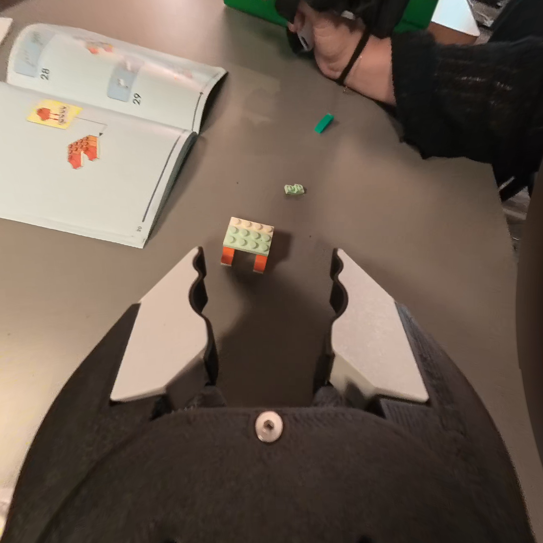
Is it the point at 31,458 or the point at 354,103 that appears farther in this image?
the point at 354,103

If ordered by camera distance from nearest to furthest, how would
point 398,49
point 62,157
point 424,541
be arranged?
point 424,541
point 62,157
point 398,49

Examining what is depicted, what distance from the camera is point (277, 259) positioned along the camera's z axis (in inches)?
6.96

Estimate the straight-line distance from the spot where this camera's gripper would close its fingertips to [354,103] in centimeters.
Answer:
25.7

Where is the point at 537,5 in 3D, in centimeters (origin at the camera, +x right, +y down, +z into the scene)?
(65.4, -65.5, 56.0)

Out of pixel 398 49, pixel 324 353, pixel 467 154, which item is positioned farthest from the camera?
pixel 467 154

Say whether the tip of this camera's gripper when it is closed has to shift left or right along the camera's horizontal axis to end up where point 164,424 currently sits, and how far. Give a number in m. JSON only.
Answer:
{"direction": "left", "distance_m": 0.024}

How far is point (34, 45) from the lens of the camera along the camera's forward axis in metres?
0.204

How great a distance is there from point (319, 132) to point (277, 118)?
49 mm

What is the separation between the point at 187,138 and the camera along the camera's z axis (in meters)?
0.196

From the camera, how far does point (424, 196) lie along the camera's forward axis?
235 mm

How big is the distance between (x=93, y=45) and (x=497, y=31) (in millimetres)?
1036

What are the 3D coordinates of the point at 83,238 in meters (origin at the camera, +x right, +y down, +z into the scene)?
(-0.131, -0.023, 0.158)

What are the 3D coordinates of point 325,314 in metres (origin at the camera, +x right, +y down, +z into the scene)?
(0.039, 0.031, 0.164)

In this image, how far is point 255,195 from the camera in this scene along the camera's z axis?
0.199m

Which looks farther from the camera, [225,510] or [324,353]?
[324,353]

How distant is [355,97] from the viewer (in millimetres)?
292

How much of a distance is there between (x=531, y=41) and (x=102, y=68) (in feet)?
1.359

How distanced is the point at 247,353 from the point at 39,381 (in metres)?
0.112

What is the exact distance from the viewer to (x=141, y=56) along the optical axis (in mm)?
229

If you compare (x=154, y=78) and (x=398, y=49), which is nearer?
(x=154, y=78)

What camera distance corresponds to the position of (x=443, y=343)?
17.0cm

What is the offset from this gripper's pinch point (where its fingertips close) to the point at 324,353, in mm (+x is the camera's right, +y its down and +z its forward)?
(35, 70, 0)

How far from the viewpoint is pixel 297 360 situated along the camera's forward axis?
0.148 m

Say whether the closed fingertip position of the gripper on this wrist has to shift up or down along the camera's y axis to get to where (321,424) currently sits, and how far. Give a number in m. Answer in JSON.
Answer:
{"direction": "down", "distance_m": 0.049}

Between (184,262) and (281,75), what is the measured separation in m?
0.301

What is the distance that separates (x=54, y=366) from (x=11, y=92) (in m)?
0.227
